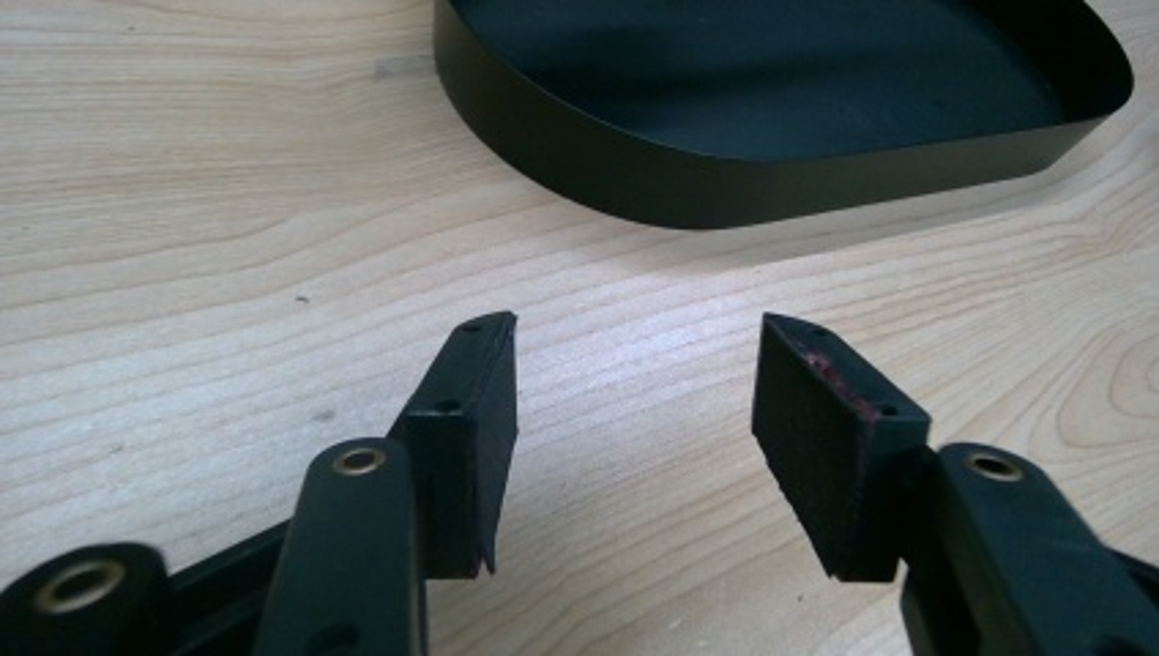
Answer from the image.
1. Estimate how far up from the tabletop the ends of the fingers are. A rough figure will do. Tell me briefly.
I'd estimate 32 mm.
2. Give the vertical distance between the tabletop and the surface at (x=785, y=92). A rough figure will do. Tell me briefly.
It's 0 mm up.
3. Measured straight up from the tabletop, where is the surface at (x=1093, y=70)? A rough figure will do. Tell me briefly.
Its height is 19 mm.
